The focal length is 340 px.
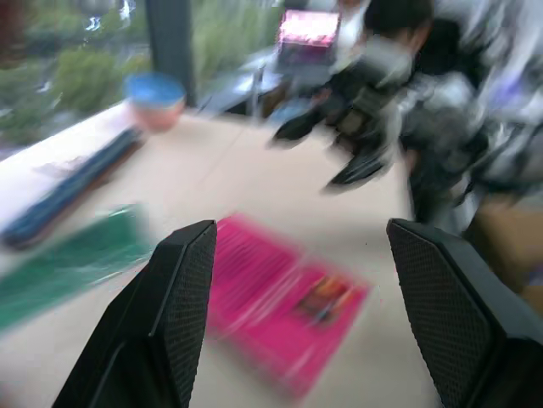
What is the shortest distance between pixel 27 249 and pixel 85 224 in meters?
0.07

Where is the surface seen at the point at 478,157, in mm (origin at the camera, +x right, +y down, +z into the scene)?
(246, -57, 395)

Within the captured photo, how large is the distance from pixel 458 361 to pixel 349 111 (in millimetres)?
282

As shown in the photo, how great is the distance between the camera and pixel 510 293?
2.46 inches

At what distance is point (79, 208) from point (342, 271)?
36.8 centimetres

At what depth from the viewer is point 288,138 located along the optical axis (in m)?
0.36

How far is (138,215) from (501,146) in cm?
47.1

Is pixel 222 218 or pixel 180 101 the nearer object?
pixel 222 218

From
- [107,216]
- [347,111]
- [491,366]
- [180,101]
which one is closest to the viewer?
[491,366]

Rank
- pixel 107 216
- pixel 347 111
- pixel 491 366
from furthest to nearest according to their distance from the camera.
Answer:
1. pixel 107 216
2. pixel 347 111
3. pixel 491 366

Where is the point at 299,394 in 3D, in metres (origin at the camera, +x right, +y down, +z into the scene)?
(0.024, 0.163, 0.286)

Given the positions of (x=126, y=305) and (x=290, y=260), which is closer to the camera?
(x=126, y=305)

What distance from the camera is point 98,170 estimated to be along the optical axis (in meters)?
0.52

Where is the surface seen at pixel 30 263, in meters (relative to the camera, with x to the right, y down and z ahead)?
(-0.280, 0.068, 0.381)

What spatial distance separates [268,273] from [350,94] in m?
0.21

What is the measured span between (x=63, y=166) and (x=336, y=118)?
1.569 feet

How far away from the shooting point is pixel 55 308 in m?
0.34

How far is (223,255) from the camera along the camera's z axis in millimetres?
403

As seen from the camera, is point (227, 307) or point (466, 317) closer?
point (466, 317)

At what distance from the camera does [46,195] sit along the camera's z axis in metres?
0.45

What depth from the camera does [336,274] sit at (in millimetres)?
390

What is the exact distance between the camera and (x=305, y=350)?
12.25 inches

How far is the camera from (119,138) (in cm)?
59.3
